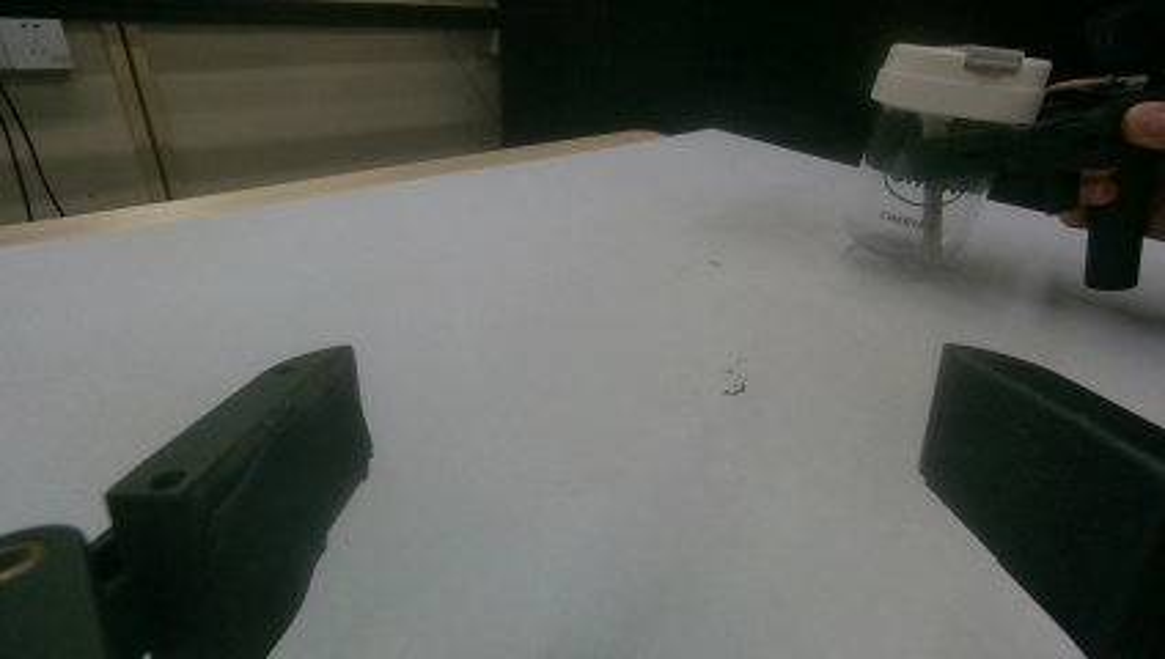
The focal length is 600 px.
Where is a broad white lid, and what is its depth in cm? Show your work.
Location: (982, 83)
Opposite edges: (957, 117), (965, 46)
Size in the image = sqrt((965 - 957)^2 + (117 - 46)^2) = 71 px
Physical size ≈ 3.4 cm
Distance = focal length * physical size / size in the image = 600 * 3.4 / 71 = 28.7 cm
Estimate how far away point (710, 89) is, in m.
1.035
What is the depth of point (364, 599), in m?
0.154
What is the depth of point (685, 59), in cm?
106.8
